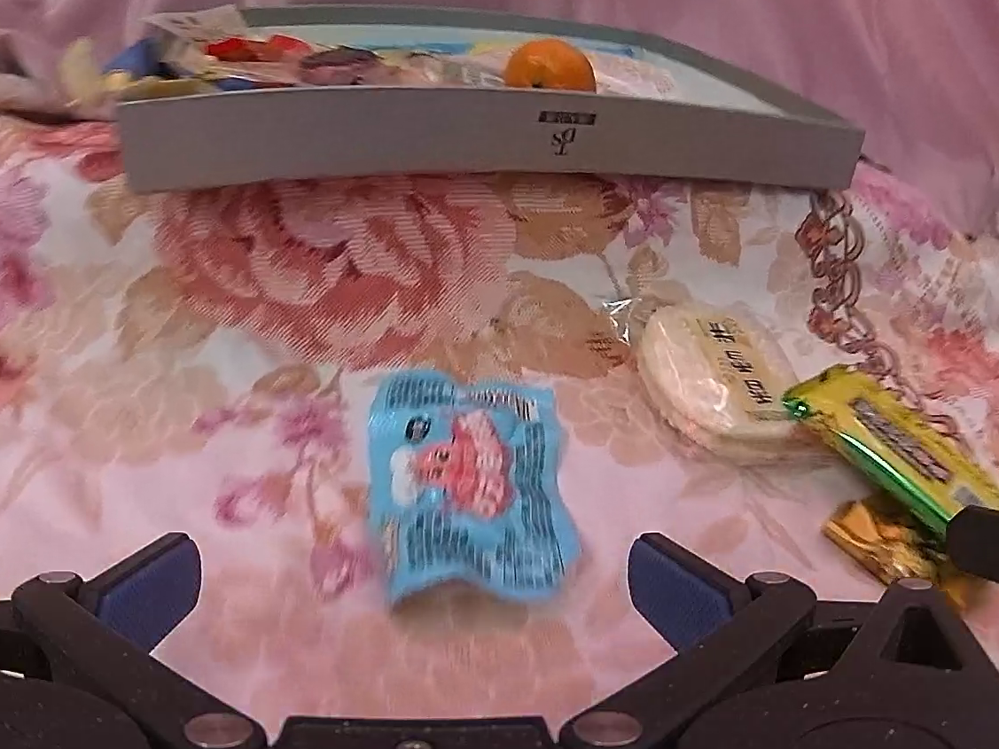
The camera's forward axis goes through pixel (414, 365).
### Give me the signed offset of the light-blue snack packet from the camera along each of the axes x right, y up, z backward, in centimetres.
(1.5, -3.3, -19.0)

